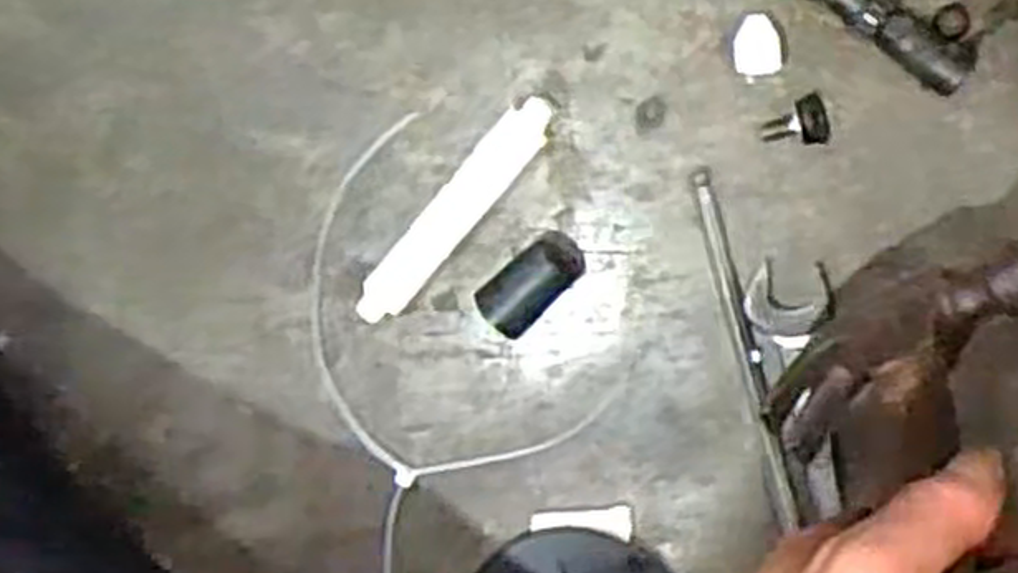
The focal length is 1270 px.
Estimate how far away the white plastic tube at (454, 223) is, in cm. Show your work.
Edges: (548, 99), (364, 321)
Physical size ≈ 12.3 cm
Size in pixels = √((548 − 364)² + (321 − 99)²) = 288 px
Depth = focal length × physical size / size in pixels = 1270 × 12.3 / 288 = 54.2 cm
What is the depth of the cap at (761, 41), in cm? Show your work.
Edges: (757, 11), (757, 78)
Physical size ≈ 2.7 cm
Size in pixels = 78 − 11 = 67 px
Depth = focal length × physical size / size in pixels = 1270 × 2.7 / 67 = 51.2 cm
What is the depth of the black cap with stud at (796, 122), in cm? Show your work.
Edges: (760, 126), (831, 126)
Physical size ≈ 2.9 cm
Size in pixels = 831 − 760 = 71 px
Depth = focal length × physical size / size in pixels = 1270 × 2.9 / 71 = 51.9 cm
